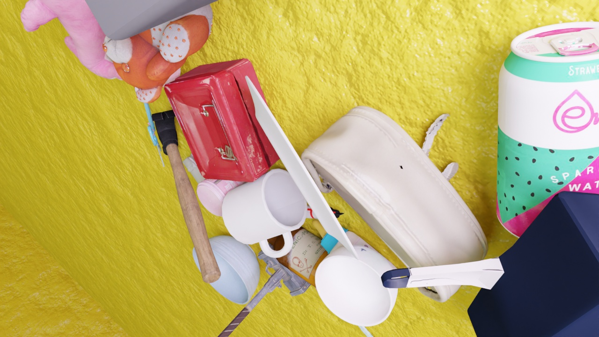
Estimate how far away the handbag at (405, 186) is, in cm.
49.1
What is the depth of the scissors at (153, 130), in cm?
78.2
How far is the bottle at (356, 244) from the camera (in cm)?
61.6
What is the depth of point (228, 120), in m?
0.561
